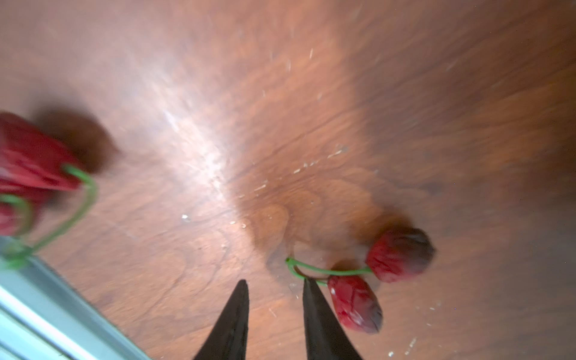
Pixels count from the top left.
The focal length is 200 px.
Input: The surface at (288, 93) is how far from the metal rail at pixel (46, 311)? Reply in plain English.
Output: The vector from the metal rail at pixel (46, 311) to the surface at (288, 93) has a length of 203 mm.
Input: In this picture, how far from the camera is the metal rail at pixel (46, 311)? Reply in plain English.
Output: The camera is separated from the metal rail at pixel (46, 311) by 135 mm.
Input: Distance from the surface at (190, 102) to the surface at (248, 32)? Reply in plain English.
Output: The distance from the surface at (248, 32) to the surface at (190, 102) is 35 mm.
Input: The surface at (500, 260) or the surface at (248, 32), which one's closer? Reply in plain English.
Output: Weighing the surface at (248, 32) against the surface at (500, 260) for camera distance, the nearer is the surface at (248, 32).
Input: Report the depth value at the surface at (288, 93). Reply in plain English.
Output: Along the camera's viewing axis, the surface at (288, 93) is 84 mm out.
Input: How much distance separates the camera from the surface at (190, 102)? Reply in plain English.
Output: The surface at (190, 102) sits 85 mm from the camera.
